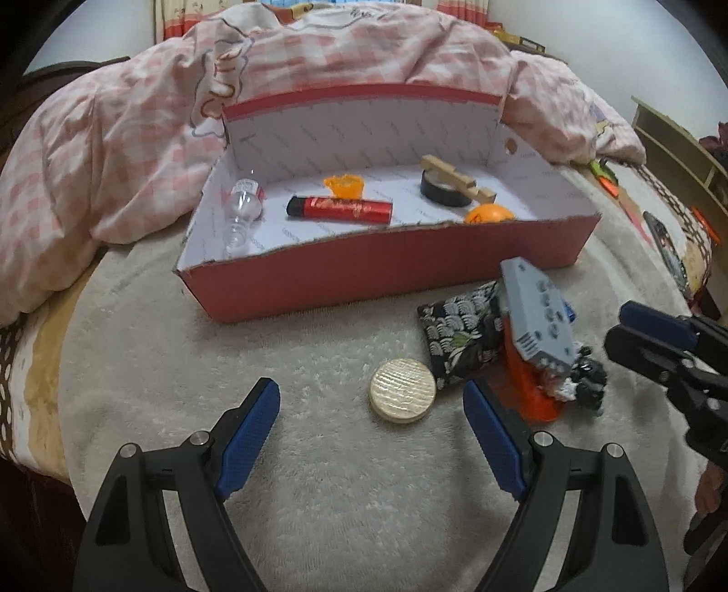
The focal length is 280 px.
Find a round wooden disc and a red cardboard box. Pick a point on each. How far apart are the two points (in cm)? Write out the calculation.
Round wooden disc: at (403, 390), depth ≈ 12.3 cm
Red cardboard box: at (387, 273), depth ≈ 14.9 cm
Gap in the image plane ≈ 5.6 cm
Depth gap = 14.9 − 12.3 = 2.6 cm
Distance = √(gap in the image plane² + depth gap²) = √(5.6² + 2.6²) = 6.2 cm
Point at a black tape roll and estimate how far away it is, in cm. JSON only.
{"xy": [444, 191], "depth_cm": 20.9}
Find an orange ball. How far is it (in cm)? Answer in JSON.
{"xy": [489, 213], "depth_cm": 15.9}
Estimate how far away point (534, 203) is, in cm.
22.1
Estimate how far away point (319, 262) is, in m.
0.132
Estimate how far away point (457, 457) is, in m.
0.114
